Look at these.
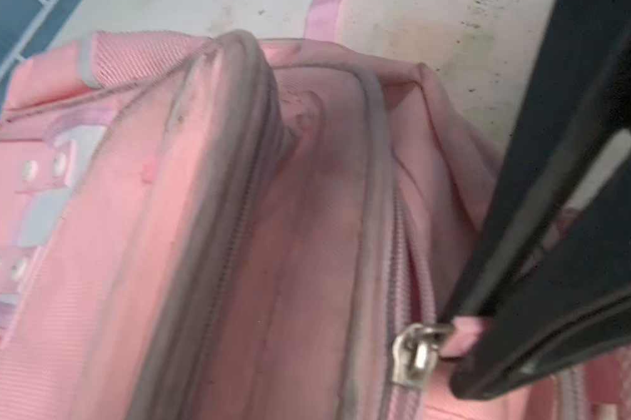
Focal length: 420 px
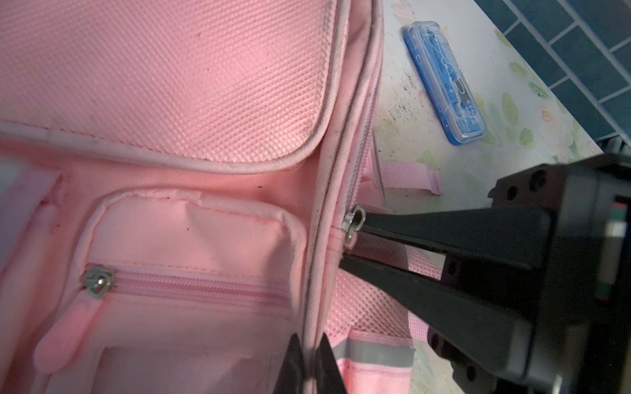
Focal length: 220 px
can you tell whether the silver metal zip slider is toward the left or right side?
Left

